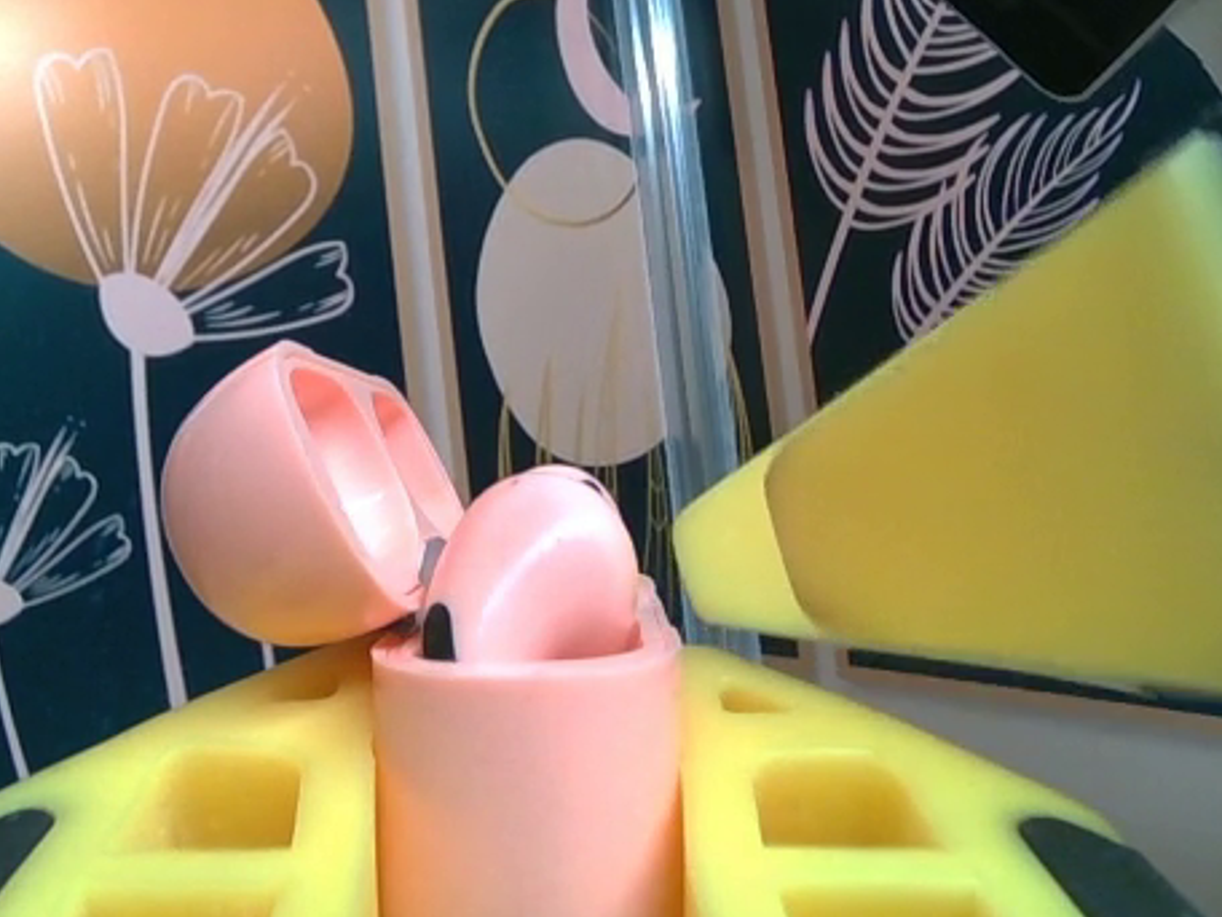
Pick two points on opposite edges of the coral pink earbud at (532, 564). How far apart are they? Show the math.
Real span ≈ 1.4 cm
Edge pixels: (435, 564), (636, 564)
Apparent span = 636 − 435 = 201 px
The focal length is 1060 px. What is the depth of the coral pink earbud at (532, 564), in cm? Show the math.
Distance = focal length × real span ÷ apparent span = 1060 × 1.4 ÷ 201 = 7.4 cm
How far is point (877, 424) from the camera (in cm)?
8.4
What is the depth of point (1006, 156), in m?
0.692
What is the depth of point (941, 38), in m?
0.717
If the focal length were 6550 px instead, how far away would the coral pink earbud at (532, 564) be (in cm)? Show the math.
Distance = focal length × real span ÷ apparent span = 6550 × 1.4 ÷ 201 = 45.6 cm
